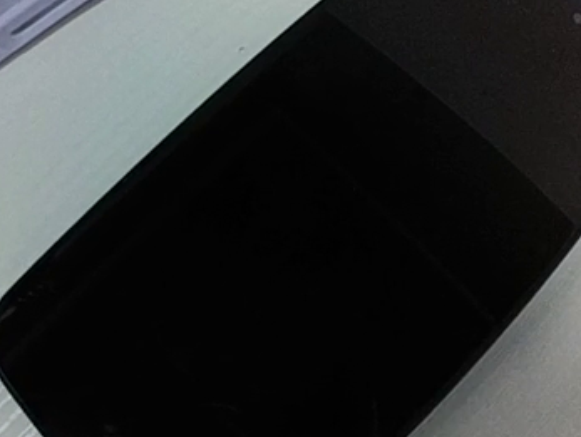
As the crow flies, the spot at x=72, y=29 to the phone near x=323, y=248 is 0.08 meters.
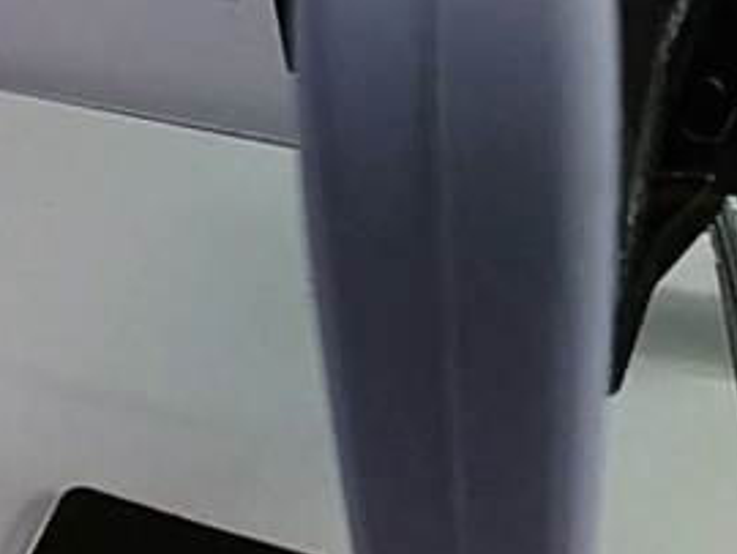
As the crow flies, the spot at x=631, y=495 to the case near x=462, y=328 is 0.52 meters.
